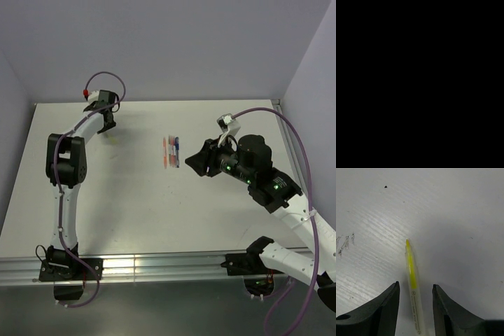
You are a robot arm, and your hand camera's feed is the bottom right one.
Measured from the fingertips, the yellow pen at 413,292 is 2 cm away.
